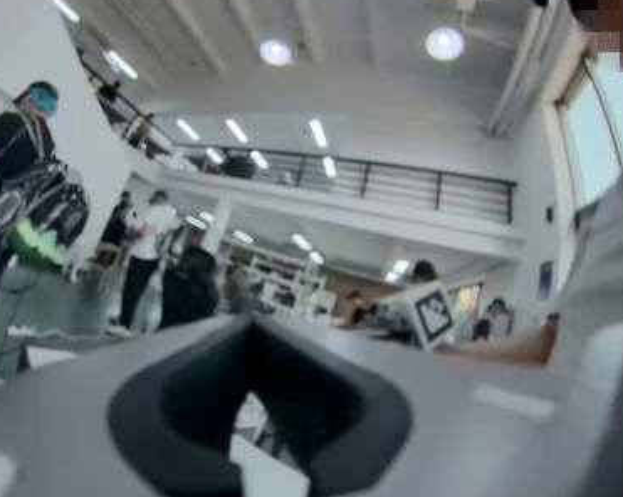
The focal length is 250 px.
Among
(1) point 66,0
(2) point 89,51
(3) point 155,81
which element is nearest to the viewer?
(1) point 66,0

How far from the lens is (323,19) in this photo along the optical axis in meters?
3.86

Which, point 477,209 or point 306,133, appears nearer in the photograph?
point 477,209

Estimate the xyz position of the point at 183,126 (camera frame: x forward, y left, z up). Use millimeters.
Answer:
(7821, 4681, 4500)

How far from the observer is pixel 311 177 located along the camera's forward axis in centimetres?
497.9

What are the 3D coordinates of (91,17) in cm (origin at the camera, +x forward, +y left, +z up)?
(326.6, 572.8, 615.1)

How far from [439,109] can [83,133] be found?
622.5cm

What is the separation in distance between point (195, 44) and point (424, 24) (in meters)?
5.50

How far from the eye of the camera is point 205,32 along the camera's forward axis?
445.2 centimetres

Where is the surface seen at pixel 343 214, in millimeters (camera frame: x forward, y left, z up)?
(4219, -534, 556)

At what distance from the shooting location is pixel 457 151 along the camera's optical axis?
4.25 m

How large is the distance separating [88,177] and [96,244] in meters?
1.14

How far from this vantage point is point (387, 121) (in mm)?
4672

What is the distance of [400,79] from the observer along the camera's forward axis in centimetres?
461.8

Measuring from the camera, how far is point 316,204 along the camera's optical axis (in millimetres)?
4341

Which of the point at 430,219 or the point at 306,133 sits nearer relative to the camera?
the point at 430,219

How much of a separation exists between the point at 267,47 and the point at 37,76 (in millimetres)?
3719

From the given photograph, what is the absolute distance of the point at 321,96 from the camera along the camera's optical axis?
503.2cm

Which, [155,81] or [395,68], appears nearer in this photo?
[395,68]

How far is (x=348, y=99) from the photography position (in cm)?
487.5

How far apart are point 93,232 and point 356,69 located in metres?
6.27

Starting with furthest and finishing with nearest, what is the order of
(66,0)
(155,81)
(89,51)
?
1. (155,81)
2. (89,51)
3. (66,0)

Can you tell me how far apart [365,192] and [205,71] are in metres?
5.88
